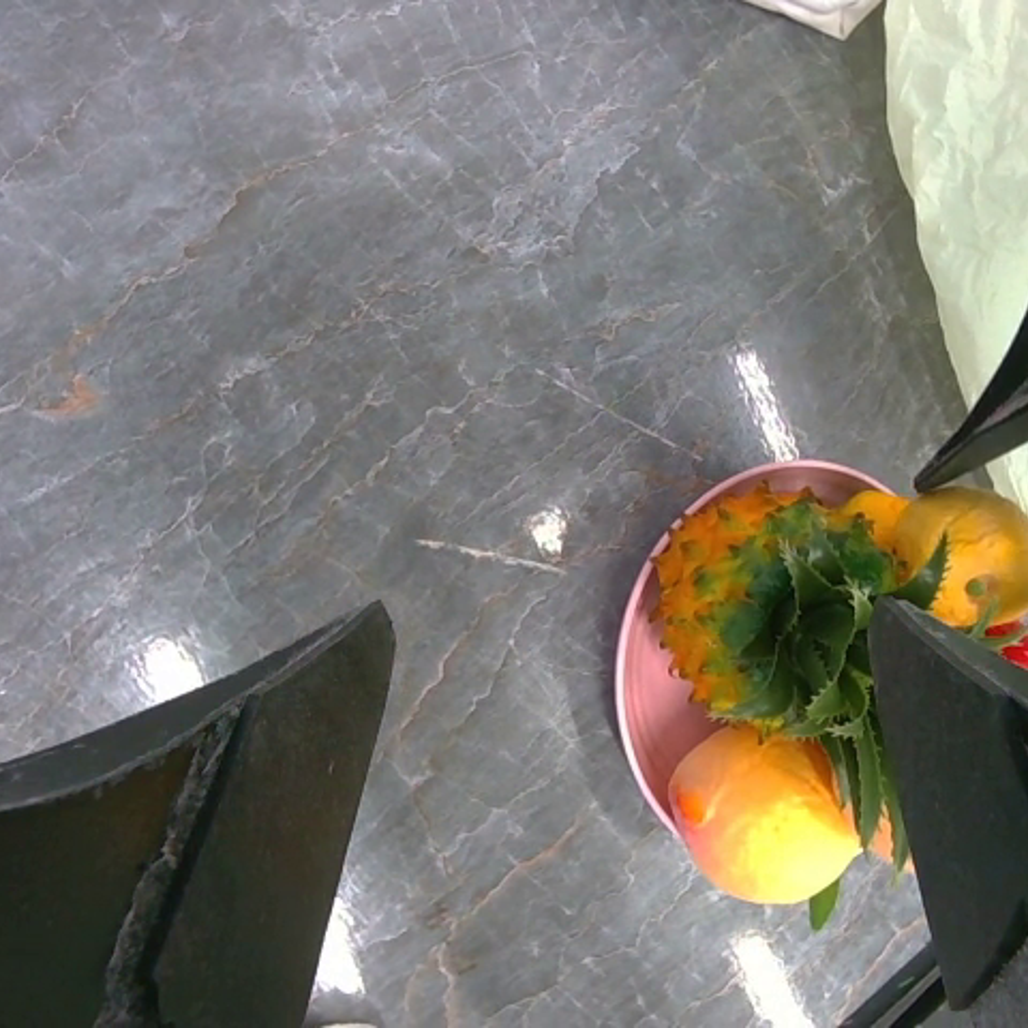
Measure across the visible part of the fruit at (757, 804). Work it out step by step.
Real size ≈ 7.4 cm
Edges: (721, 731), (804, 897)
Size in the image = √((804 - 721)² + (897 - 731)²) = 186 px
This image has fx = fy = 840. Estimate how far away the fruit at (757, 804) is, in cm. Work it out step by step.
Depth = focal length × real size / size in the image = 840 × 7.4 / 186 = 33.4 cm
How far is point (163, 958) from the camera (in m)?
0.078
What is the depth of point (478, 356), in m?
0.368
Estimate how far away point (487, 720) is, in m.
0.368
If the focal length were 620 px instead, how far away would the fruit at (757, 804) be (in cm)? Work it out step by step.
Depth = focal length × real size / size in the image = 620 × 7.4 / 186 = 24.7 cm
